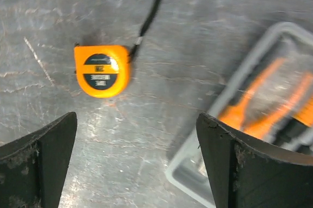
Which side would I find the tape measure at [102, 70] on relative to my fingers, left or right?
A. left
B. right
A.
Does the end effector have to travel left to line up with the case at [269, 108]?
A. No
B. Yes
A.
What is the projected distance from the fingertips to the case at [269, 108] along the approach direction?
A. 0.017 metres
B. 0.068 metres
C. 0.008 metres
D. 0.034 metres
D.
How far in the gripper's pointing direction does the tape measure at [102, 70] lie beyond the fingertips?
A. 0.127 metres
B. 0.037 metres
C. 0.055 metres
D. 0.084 metres
D.
